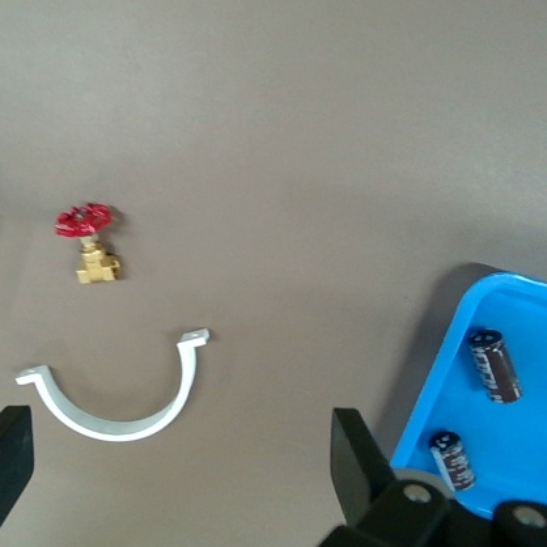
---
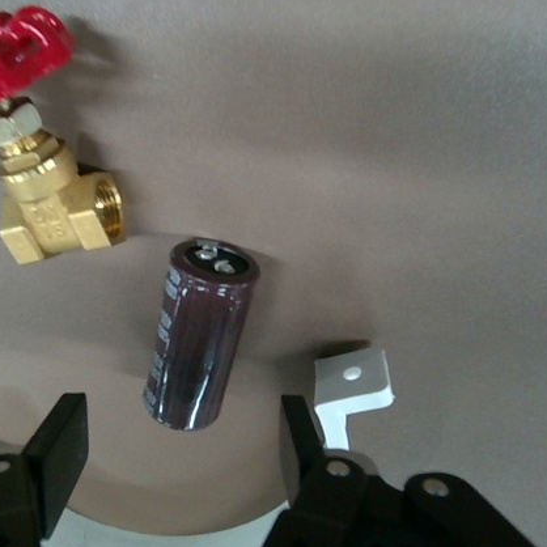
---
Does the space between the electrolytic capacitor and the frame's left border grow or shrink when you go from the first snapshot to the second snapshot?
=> shrink
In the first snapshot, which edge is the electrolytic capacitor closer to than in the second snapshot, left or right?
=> right
